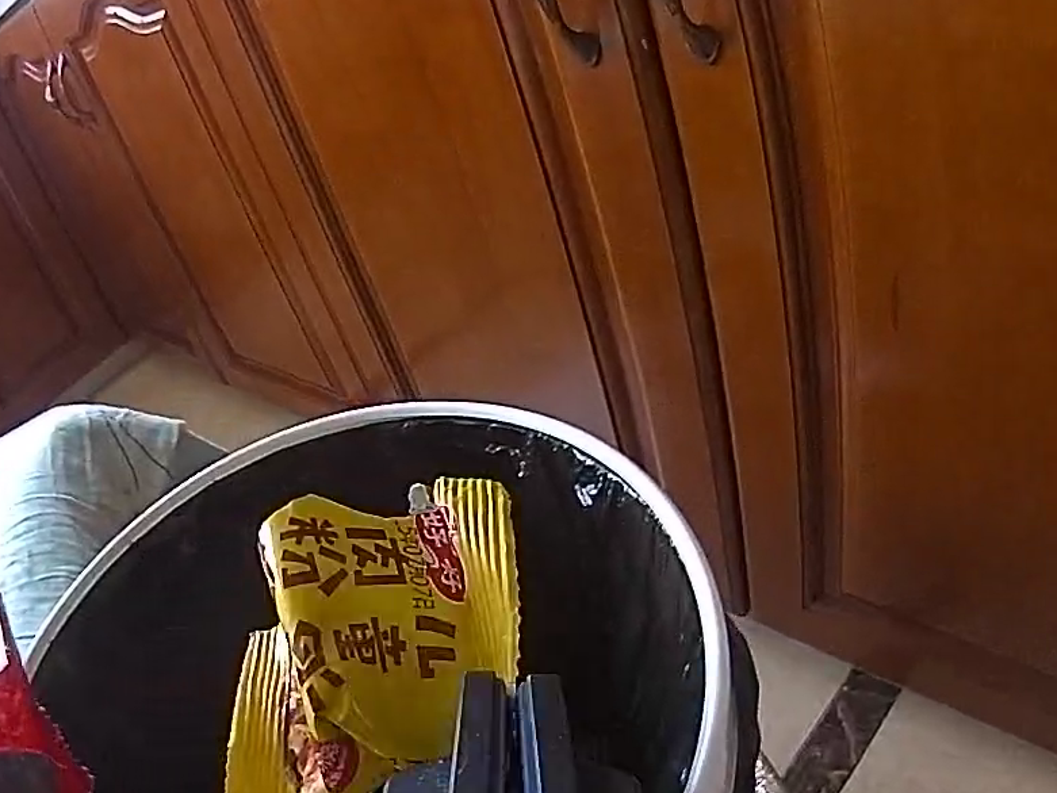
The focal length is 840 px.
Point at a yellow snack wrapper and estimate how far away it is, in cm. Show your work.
Position in the image: (386, 604)
Endpoints: (286, 638), (517, 610)
Size in pixels = √((517 - 286)² + (638 - 610)²) = 233 px
True size ≈ 3.9 cm
Depth = focal length · true size / size in pixels = 840 · 3.9 / 233 = 14.1 cm
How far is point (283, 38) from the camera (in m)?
0.576
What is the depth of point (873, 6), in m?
0.290
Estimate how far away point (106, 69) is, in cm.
82.5
